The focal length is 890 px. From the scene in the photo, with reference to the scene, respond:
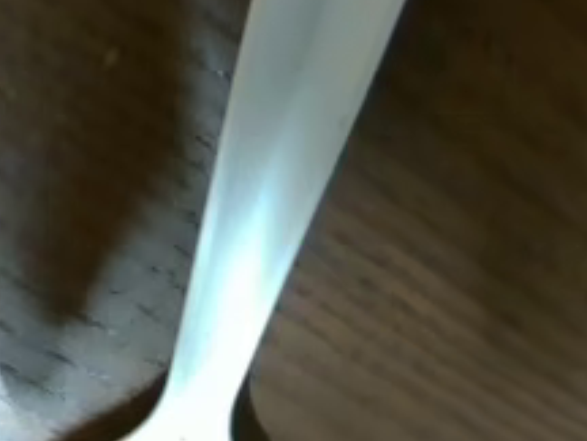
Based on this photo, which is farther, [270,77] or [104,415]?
[104,415]

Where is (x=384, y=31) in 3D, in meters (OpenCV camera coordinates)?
(0.008, -0.016, 0.076)

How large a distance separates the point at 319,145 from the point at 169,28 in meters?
0.02

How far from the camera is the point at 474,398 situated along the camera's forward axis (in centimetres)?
10.3

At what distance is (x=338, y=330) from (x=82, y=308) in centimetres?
2.8

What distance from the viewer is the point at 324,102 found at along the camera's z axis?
0.08 m

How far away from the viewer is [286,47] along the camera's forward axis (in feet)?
0.25

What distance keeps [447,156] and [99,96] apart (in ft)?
0.11

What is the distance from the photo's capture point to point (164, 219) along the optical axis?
3.51 inches

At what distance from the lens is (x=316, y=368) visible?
0.10 meters

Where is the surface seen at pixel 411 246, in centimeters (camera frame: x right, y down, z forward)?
(1.2, 0.3, 9.0)

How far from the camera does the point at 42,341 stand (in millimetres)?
100

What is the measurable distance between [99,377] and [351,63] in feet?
0.16

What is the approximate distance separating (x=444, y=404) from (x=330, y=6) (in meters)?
0.05

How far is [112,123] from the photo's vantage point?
0.08 m

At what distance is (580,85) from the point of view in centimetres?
7.9

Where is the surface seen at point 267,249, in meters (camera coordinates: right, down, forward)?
(-0.003, 0.003, 0.087)

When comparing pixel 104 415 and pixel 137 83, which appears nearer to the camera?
pixel 137 83

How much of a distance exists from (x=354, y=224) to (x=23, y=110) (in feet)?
0.11

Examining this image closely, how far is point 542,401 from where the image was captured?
4.07 inches
